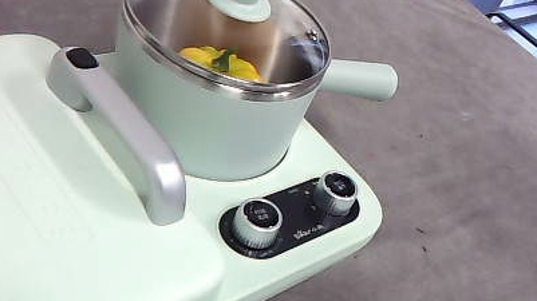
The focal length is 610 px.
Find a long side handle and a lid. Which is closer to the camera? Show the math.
Long side handle: at (81, 83), depth ≈ 38.3 cm
Lid: at (185, 3), depth ≈ 45.1 cm
Comparison: 38.3 < 45.1
Answer: long side handle
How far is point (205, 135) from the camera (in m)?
0.425
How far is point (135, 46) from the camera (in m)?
0.404
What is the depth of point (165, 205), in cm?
36.4
